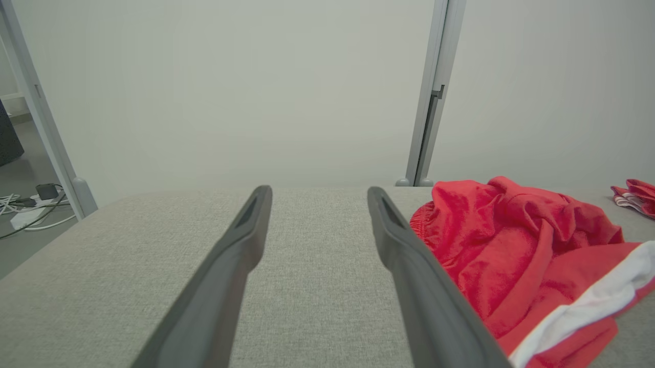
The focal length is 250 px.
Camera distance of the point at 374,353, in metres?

0.186 m

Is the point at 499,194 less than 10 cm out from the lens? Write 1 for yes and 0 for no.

0

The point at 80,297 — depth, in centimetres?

22.8 cm

